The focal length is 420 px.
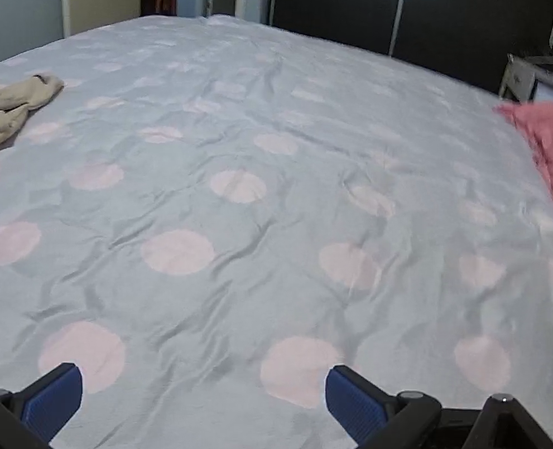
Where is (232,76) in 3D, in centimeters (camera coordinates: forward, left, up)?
(92.0, 9.2, 34.4)

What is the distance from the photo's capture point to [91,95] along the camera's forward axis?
74.0 cm

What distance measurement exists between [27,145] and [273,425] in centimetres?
53.8

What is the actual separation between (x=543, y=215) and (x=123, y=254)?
0.707 m

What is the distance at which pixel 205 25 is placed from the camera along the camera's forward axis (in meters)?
1.445

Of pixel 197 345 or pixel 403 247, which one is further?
pixel 403 247

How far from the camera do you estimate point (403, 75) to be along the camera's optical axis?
4.183ft

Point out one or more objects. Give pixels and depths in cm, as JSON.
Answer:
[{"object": "spotted bedsheet", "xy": [241, 144], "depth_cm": 63.8}]

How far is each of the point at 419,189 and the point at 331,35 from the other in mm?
2019

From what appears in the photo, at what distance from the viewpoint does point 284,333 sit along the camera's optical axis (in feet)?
1.169

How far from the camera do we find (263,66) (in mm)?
1030

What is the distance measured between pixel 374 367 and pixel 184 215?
0.871 ft

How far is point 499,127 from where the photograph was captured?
1.060 m

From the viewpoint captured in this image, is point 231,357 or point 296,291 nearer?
point 231,357

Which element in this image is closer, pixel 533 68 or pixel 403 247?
pixel 403 247

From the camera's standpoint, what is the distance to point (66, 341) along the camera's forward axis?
0.990 ft

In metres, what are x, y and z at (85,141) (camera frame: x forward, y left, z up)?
(0.580, 0.285, 0.133)

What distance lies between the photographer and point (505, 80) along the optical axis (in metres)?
1.859
